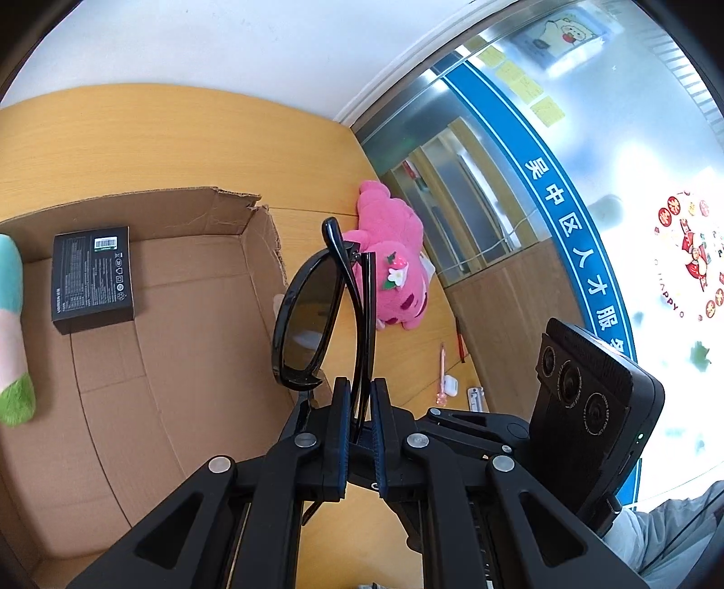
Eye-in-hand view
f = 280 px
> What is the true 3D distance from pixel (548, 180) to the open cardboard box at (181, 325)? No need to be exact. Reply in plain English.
Straight-line distance, pixel (548, 180) to the open cardboard box at (181, 325): 77 cm.
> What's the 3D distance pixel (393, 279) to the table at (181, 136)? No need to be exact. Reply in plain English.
Pixel (393, 279) and the table at (181, 136) sit about 46 cm from each other.
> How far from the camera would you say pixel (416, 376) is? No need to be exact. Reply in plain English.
Pixel (416, 376) sits 54 cm from the camera.
